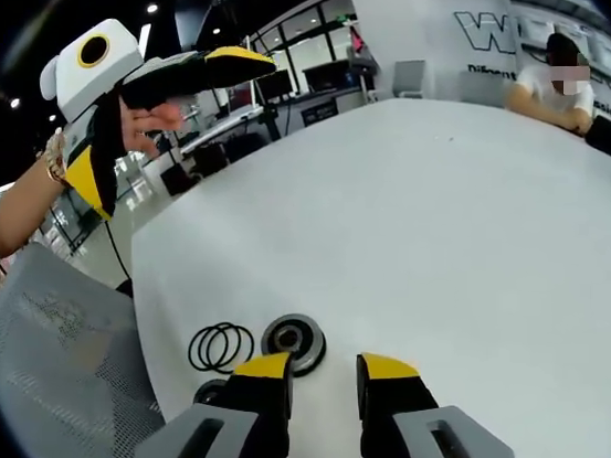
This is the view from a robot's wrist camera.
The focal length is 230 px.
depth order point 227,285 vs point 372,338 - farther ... point 227,285
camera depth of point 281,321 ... 150 mm
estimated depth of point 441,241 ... 190 mm
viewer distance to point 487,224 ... 186 mm
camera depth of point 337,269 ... 201 mm
